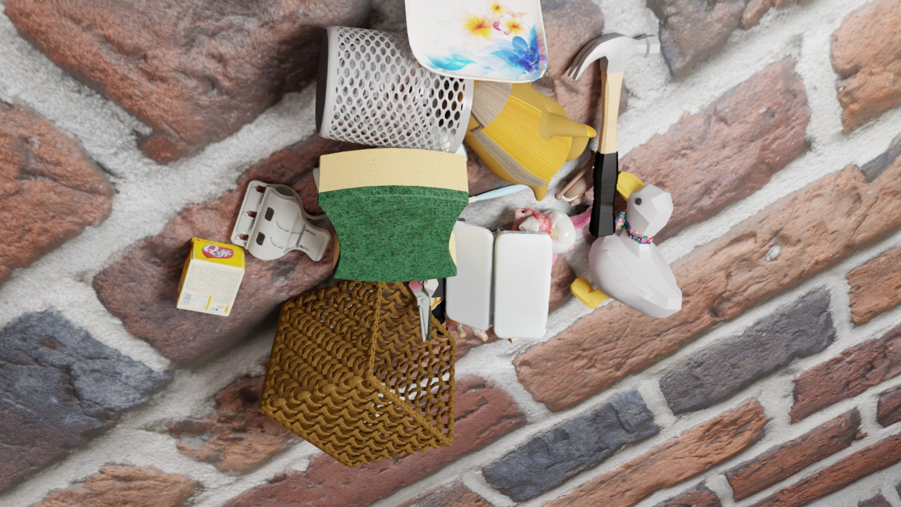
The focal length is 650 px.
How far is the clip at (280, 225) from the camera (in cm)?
101.5
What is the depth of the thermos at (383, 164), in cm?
98.4
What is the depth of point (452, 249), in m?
1.118
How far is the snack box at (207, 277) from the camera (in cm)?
103.6
